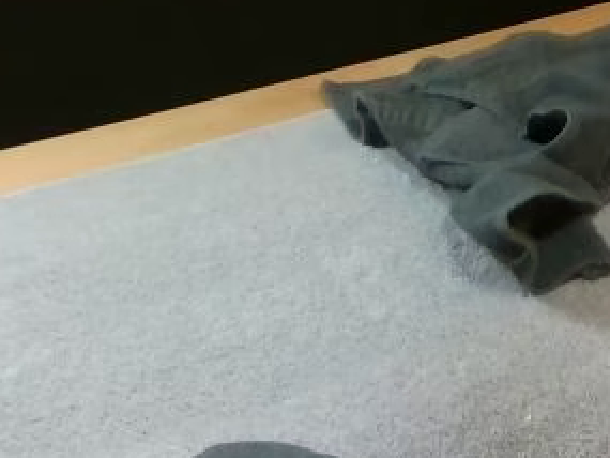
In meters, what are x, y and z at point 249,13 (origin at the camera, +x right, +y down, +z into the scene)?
(-0.053, -0.207, 1.272)

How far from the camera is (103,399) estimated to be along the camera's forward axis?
23.83 inches

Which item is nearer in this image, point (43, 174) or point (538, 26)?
point (43, 174)

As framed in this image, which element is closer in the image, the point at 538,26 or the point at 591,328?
the point at 591,328

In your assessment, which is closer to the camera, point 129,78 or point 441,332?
point 441,332

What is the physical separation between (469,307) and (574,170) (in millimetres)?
107

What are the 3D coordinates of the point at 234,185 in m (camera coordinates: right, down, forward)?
(-0.041, -0.025, 0.764)

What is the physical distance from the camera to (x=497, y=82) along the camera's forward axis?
2.612 feet

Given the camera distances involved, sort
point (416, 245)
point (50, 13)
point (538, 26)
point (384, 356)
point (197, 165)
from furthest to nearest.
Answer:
1. point (50, 13)
2. point (538, 26)
3. point (197, 165)
4. point (416, 245)
5. point (384, 356)

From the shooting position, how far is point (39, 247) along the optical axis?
0.714m

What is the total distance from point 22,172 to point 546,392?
351 mm

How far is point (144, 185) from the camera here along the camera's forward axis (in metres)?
0.767

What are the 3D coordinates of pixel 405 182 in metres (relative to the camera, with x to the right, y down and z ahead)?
(0.059, -0.027, 0.760)

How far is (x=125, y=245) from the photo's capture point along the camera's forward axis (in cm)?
71.3

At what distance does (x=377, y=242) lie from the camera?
70.6 cm

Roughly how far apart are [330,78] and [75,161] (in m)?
0.193

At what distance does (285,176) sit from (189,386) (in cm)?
19.5

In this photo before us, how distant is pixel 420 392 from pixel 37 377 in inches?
7.06

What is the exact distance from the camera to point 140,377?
61.8 centimetres

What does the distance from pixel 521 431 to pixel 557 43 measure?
351 mm

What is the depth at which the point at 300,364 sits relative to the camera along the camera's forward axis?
24.38 inches

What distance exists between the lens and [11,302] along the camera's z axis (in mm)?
671

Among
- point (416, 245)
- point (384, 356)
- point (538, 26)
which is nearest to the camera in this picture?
point (384, 356)
